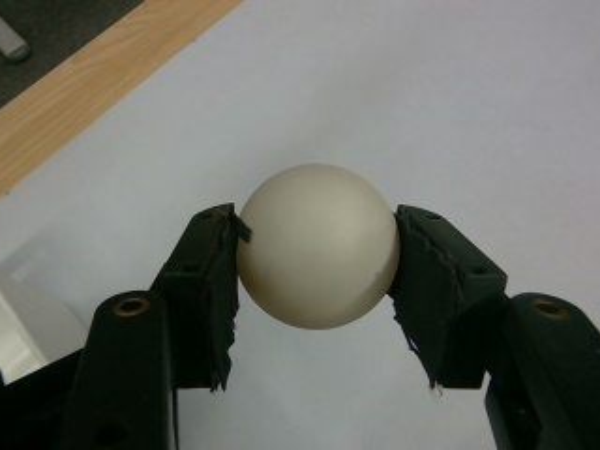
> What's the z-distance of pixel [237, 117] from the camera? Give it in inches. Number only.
12.6
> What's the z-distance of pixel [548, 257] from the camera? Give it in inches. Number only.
11.1
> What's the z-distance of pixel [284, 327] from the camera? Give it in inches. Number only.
10.3
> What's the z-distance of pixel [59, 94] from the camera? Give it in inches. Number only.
14.1
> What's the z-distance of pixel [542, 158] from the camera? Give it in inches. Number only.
12.2
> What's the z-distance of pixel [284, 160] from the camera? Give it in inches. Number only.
12.1
